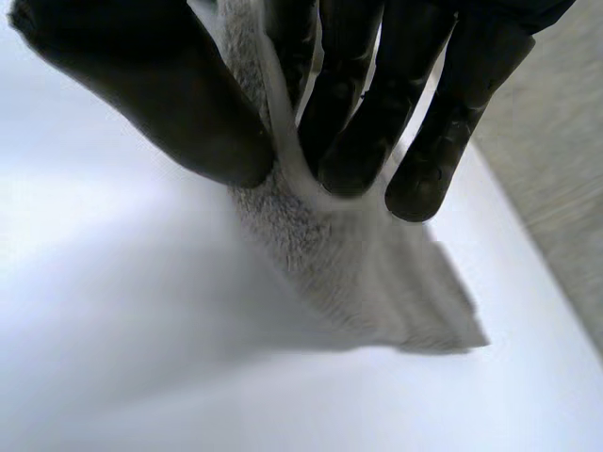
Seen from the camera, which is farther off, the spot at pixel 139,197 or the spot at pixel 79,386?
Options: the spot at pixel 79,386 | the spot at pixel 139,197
the spot at pixel 139,197
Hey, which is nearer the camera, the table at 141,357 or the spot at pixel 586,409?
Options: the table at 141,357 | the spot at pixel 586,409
the table at 141,357
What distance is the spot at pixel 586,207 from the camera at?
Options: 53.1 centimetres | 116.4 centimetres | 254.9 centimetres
53.1 centimetres
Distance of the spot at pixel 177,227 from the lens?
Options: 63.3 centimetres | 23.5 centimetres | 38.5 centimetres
23.5 centimetres
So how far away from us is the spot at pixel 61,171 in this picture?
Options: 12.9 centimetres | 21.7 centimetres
21.7 centimetres
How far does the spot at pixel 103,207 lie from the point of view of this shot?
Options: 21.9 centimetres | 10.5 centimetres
21.9 centimetres
